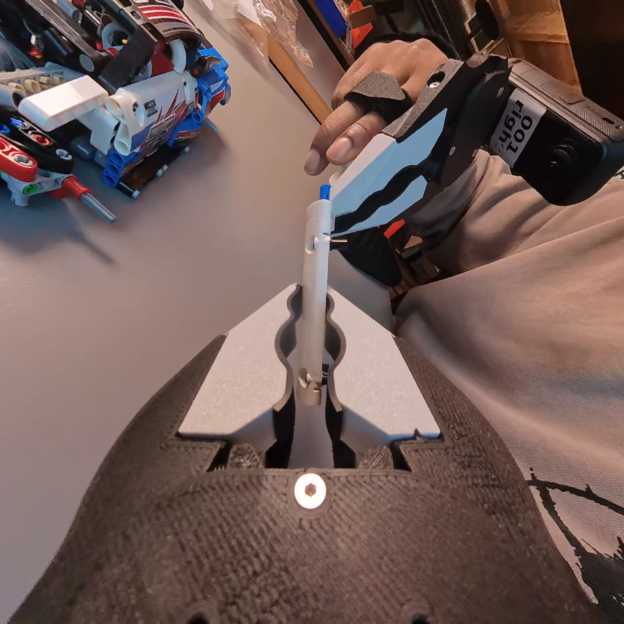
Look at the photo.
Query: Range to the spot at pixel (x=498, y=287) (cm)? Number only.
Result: 27.6
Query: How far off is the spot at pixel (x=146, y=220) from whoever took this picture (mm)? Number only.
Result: 161
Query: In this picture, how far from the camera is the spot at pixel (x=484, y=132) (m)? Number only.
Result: 0.194
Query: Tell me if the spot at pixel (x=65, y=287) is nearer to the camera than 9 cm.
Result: no
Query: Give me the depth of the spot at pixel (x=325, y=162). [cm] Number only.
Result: 17.6
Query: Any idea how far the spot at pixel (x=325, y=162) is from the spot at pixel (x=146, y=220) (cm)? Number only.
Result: 12.0
